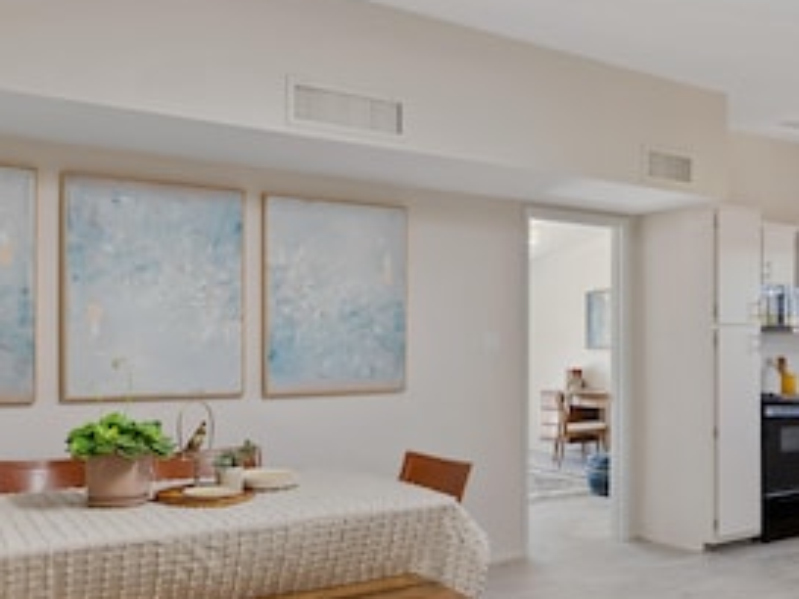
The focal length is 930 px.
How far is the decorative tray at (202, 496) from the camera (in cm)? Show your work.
Opposite edges: (154, 495), (252, 495)
True size ≈ 33.6 cm
Size in pixels = 252 - 154 = 98 px
Distance = focal length × true size / size in pixels = 930 × 33.6 / 98 = 318.9 cm
